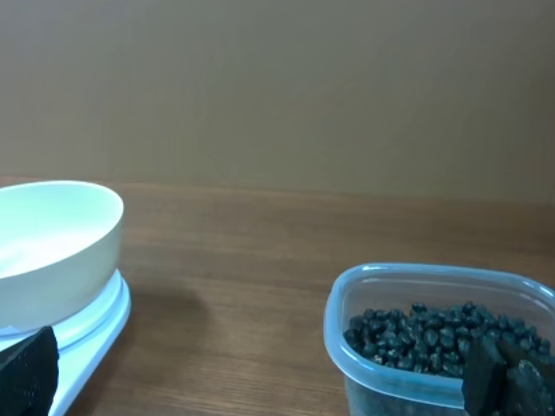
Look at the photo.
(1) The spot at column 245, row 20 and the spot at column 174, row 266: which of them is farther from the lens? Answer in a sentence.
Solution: Between the spot at column 245, row 20 and the spot at column 174, row 266, the one lying at greater depth is the spot at column 245, row 20.
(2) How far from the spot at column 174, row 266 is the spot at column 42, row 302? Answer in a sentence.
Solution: In the real scene, the spot at column 42, row 302 and the spot at column 174, row 266 are separated by 18.0 cm, point to point.
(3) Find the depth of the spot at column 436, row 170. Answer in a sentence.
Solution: The depth of the spot at column 436, row 170 is 60.1 cm.
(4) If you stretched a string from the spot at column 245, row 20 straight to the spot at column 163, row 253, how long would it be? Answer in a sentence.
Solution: The distance of the spot at column 245, row 20 from the spot at column 163, row 253 is about 31.2 cm.
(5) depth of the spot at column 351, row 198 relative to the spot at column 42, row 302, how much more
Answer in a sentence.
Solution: The distance from the camera to the spot at column 351, row 198 exceeds that to the spot at column 42, row 302 by 32.4 cm.
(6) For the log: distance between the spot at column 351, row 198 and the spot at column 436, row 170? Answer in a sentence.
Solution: The spot at column 436, row 170 lies at a distance from the spot at column 351, row 198 of about 12.3 cm.
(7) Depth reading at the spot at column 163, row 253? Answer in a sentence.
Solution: From where the picture was taken, the spot at column 163, row 253 is about 49.5 cm away.
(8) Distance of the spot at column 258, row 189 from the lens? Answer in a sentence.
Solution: The depth at the spot at column 258, row 189 is 65.3 cm.
